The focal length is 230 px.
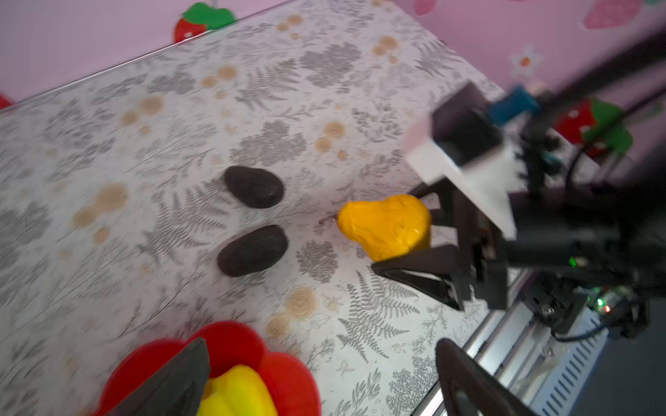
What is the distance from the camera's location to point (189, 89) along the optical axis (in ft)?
1.404

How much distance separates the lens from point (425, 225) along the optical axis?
0.655ft

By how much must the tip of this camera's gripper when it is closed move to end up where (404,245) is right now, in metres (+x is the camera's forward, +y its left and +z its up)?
(0.104, -0.068, 0.026)

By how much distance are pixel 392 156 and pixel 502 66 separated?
359 millimetres

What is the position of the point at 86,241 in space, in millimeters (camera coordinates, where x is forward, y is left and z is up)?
(318, 326, -34)

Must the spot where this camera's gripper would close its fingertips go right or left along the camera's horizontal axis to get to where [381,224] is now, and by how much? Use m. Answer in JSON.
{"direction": "right", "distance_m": 0.050}

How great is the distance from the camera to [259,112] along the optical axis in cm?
42.1

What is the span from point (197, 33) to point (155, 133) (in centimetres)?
25.8

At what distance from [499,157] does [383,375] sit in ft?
0.880

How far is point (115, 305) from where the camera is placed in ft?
0.963

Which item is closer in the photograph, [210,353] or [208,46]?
[210,353]

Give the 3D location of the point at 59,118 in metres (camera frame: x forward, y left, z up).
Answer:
(0.385, 0.439, 0.150)

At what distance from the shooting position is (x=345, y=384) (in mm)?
284

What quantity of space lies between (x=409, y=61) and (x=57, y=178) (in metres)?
0.657

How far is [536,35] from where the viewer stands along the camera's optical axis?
45.2cm

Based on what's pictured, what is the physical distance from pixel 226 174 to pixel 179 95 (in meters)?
0.215

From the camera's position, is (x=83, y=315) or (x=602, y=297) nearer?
(x=83, y=315)

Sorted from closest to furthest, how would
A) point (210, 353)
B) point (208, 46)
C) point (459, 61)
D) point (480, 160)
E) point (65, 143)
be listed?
point (480, 160) → point (210, 353) → point (65, 143) → point (208, 46) → point (459, 61)

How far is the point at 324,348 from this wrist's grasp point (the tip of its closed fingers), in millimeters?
228

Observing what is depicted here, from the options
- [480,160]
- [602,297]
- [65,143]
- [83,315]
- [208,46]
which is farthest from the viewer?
[208,46]

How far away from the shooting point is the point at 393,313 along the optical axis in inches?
12.47

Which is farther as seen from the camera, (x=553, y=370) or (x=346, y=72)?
(x=346, y=72)

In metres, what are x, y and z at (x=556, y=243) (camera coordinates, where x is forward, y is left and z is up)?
(0.145, -0.145, -0.016)

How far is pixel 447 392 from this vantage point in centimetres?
8.4

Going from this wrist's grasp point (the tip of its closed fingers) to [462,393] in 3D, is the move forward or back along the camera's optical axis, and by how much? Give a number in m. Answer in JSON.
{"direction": "back", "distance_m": 0.018}

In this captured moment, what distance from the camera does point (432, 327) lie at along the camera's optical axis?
1.028 feet

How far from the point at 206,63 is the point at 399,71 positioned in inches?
15.35
